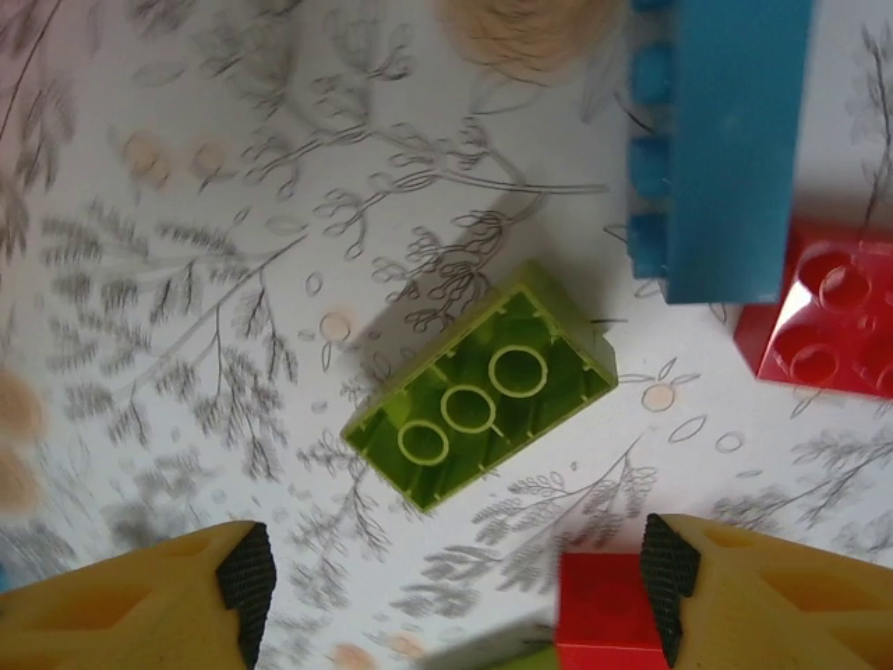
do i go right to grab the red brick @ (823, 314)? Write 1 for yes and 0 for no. 1
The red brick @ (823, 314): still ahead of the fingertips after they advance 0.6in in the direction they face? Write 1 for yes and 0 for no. 1
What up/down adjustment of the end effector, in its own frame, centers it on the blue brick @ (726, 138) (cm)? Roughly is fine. It's 6cm up in the gripper's frame.
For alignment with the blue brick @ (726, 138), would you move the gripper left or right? The answer is right.
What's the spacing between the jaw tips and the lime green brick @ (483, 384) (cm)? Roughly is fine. Estimated at 4cm.
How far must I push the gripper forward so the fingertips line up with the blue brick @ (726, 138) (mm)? The blue brick @ (726, 138) is 23mm ahead.
